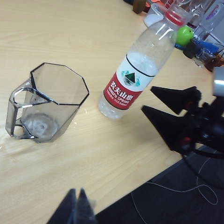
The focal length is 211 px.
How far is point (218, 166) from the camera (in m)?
1.83
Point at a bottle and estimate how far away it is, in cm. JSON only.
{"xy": [140, 63], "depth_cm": 33.1}
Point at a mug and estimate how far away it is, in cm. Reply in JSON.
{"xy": [45, 104], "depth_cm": 25.9}
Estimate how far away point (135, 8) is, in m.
1.04
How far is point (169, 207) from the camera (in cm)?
132.3
